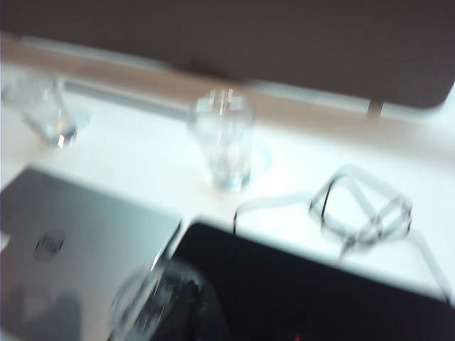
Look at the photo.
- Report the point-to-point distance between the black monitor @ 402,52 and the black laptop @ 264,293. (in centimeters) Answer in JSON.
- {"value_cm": 41.8}
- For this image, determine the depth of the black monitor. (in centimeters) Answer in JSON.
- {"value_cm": 50.5}
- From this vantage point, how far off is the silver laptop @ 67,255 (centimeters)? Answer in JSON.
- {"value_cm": 46.3}
